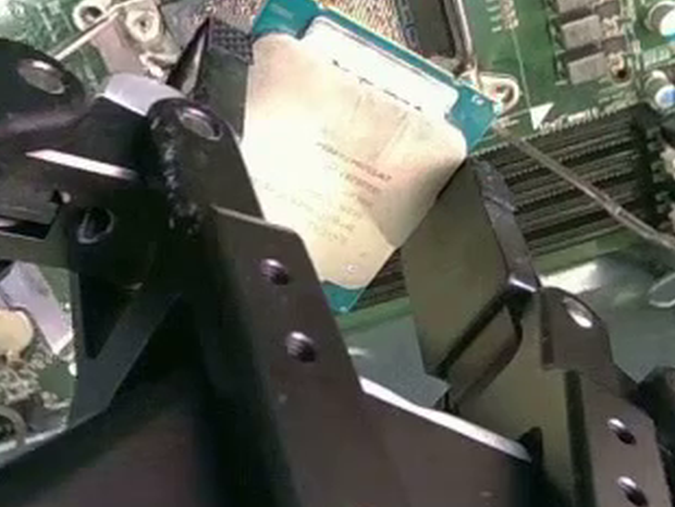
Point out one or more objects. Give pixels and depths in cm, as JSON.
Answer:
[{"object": "cpu", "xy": [353, 157], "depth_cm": 14.5}]

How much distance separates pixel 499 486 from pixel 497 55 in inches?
6.25

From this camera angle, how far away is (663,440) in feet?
0.380

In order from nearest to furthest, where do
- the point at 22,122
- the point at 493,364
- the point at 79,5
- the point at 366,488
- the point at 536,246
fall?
the point at 366,488 < the point at 22,122 < the point at 493,364 < the point at 79,5 < the point at 536,246

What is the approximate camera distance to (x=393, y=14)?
215 mm

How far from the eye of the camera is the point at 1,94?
96mm

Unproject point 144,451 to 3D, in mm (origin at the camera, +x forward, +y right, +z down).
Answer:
(72, -16, 16)

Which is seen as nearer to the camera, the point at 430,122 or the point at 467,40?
the point at 430,122

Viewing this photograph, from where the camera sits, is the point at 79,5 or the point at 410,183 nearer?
the point at 410,183

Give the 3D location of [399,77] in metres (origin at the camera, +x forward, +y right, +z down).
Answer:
(0.144, 0.010, -0.030)

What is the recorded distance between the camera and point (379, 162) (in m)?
0.146

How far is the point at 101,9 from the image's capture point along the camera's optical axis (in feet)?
0.691

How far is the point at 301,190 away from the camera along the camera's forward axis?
0.476 feet

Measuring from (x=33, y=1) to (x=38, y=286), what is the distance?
88 millimetres

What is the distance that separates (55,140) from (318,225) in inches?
2.31

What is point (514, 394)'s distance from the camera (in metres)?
0.113

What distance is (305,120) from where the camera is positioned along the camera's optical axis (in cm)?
14.1
